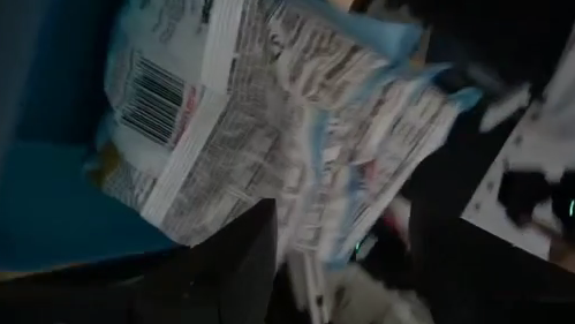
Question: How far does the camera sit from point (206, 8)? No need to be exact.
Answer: Approximately 0.13 m.

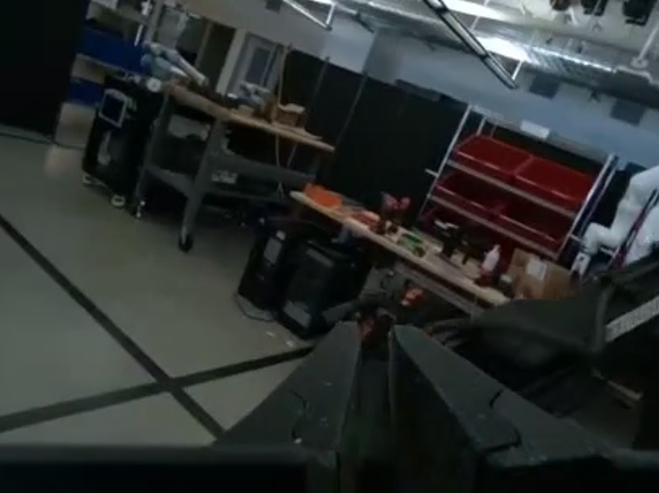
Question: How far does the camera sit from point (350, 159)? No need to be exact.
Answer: Approximately 4.39 m.

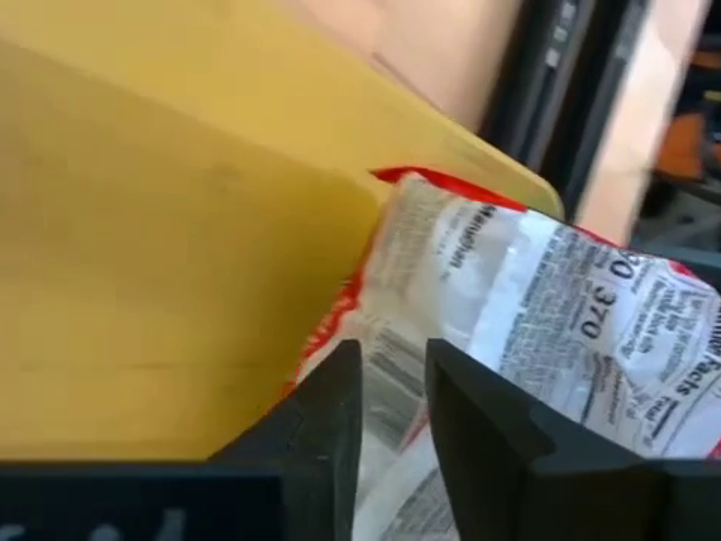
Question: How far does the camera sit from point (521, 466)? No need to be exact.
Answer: Approximately 0.06 m.

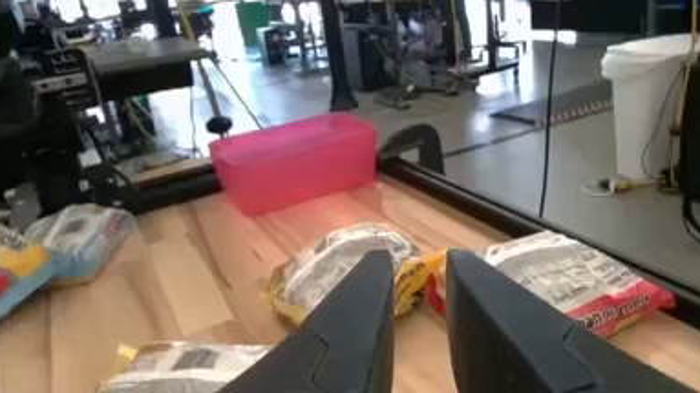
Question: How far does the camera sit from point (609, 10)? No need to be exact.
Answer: Approximately 5.31 m.

